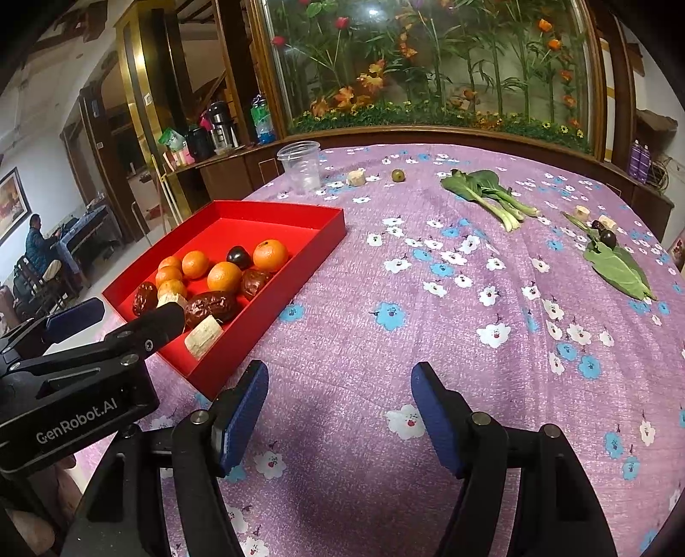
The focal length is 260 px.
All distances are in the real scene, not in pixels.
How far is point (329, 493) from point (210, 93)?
90.05 inches

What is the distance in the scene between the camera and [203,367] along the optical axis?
6.14 inches

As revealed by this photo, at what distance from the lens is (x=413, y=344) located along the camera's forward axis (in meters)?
0.181

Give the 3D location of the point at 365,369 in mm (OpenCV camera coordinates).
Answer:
(18, 50, 172)

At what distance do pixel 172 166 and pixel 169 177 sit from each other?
120 mm

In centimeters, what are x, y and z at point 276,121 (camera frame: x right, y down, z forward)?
(-35.8, -100.2, 123.9)

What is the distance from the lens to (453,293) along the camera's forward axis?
0.211m

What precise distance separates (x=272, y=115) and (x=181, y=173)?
0.976m

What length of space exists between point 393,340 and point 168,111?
2.314 metres

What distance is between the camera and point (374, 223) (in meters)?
0.319

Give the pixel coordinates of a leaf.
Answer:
(621, 268)

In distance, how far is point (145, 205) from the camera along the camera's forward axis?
3.222m

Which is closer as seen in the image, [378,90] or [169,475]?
[169,475]

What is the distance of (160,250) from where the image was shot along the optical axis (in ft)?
1.012

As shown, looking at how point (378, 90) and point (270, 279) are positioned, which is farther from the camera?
point (378, 90)

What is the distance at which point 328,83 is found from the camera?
3.495 ft

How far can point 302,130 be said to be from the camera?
127.9cm

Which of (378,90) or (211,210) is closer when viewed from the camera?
(211,210)
